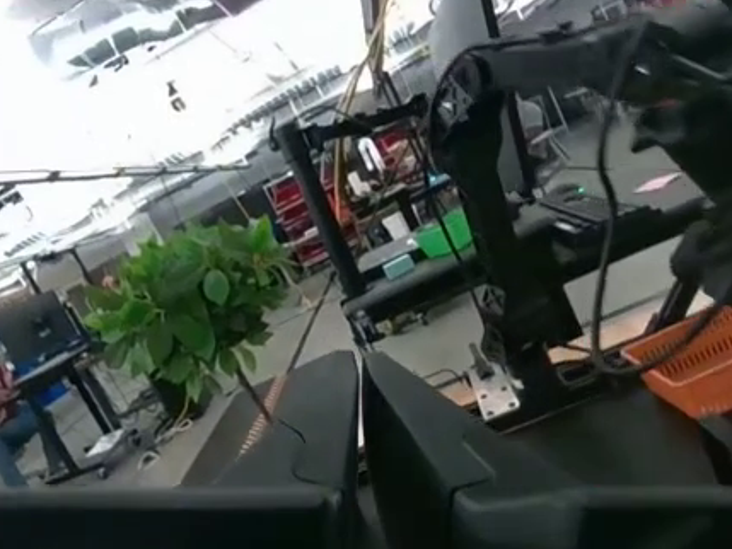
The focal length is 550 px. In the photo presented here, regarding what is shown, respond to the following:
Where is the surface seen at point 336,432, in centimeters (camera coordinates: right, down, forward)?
(-0.4, 2.0, 7.1)

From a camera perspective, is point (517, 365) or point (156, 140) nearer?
point (517, 365)

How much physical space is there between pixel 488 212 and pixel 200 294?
1.140ft

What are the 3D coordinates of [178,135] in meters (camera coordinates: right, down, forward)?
(-1.711, -1.266, 4.875)

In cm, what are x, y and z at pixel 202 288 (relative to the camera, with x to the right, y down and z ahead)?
(-16.5, 1.4, 54.0)

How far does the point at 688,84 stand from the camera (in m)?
0.385

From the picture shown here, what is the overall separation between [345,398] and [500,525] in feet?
0.123

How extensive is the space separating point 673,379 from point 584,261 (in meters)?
0.451

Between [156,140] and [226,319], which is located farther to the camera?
[156,140]

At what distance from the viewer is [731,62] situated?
0.378 meters

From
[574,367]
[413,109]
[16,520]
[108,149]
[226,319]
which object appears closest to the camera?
[16,520]

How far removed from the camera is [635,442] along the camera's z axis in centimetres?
60.0

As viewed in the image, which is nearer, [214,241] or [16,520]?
[16,520]

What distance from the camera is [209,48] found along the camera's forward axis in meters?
4.770

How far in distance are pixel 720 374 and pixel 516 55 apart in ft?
1.226

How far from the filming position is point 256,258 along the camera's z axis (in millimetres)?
572

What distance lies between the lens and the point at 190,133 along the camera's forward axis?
4885mm

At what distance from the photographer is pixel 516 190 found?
101.9 centimetres

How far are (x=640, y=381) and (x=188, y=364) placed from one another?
534 millimetres

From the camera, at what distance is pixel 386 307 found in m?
1.165

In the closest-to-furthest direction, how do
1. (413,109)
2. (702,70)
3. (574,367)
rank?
(702,70)
(574,367)
(413,109)

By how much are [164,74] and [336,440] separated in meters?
5.300

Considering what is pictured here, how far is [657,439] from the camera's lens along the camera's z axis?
23.31 inches
